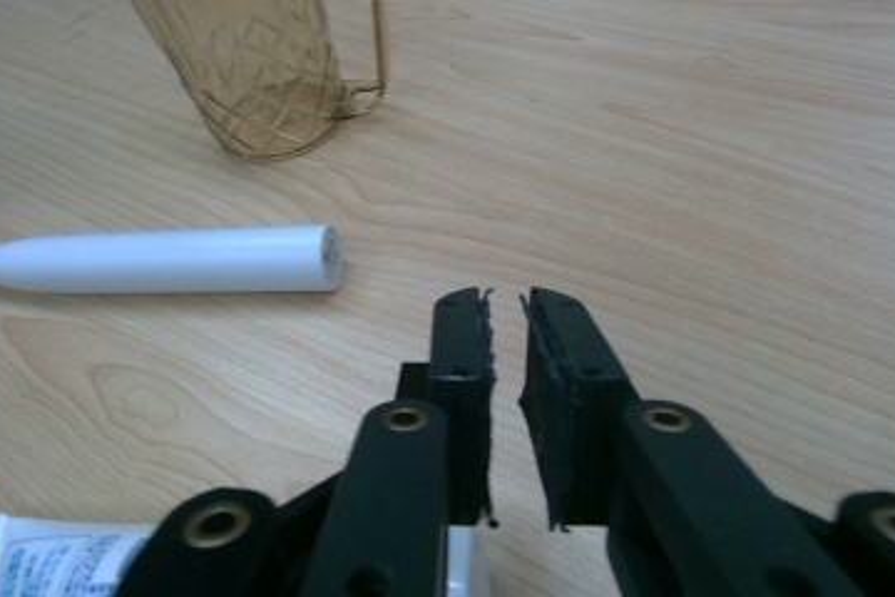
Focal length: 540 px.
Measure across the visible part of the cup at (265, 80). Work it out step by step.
Real size ~ 10.1 cm
Endpoints: (182, 80), (384, 80)
Size in the image = 384 - 182 = 202 px
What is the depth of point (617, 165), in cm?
24.3
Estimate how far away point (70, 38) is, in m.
0.366
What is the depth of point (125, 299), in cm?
22.3
